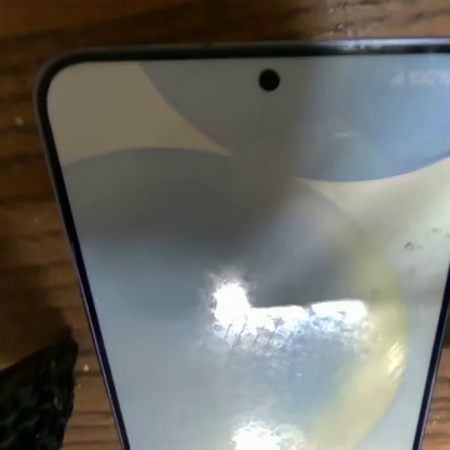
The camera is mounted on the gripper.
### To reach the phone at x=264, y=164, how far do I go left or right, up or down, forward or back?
left: 0 mm, up: 49 mm, forward: 3 mm

